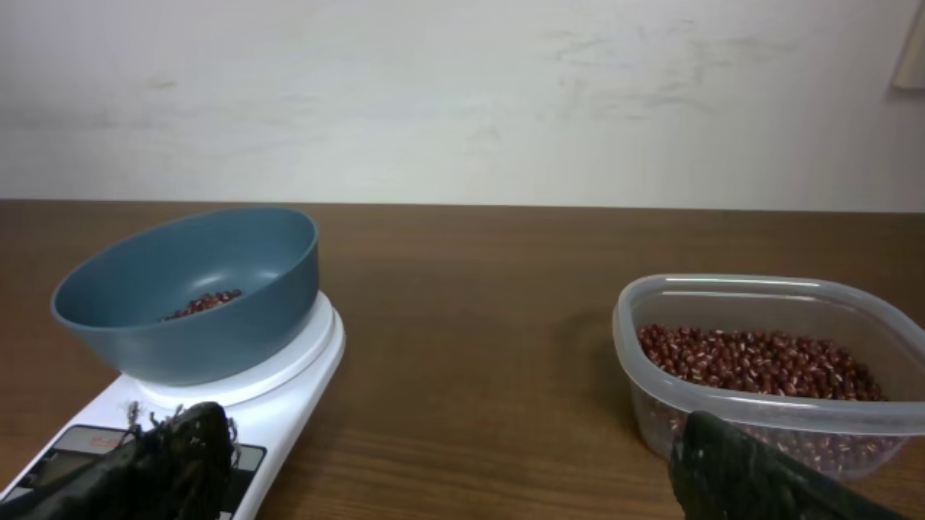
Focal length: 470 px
Which of the bowl at (246, 247) and the scale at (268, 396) is closer to the fingertips of the robot arm?
=> the scale
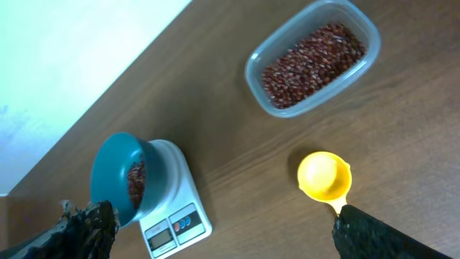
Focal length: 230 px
Which of the bowl at (328, 11) and the yellow scoop is closer to the fingertips of the robot arm?
=> the yellow scoop
